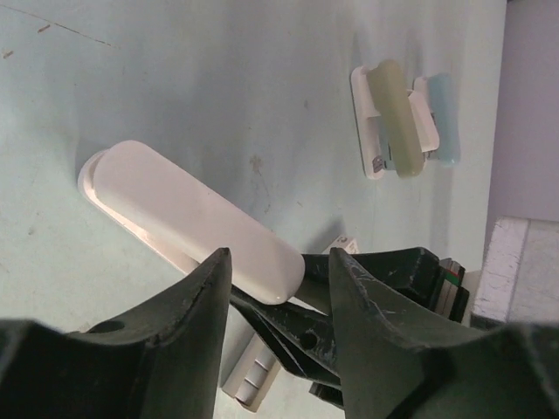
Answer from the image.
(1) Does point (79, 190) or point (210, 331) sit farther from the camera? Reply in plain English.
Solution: Farther: point (79, 190)
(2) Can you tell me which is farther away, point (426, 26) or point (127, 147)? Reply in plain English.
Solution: The more distant is point (426, 26).
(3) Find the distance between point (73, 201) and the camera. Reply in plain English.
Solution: Approximately 17.6 cm.
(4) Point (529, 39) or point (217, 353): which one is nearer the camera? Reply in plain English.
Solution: Point (217, 353) is closer.
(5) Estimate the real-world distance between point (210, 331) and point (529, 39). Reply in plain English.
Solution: They're about 88.9 cm apart.
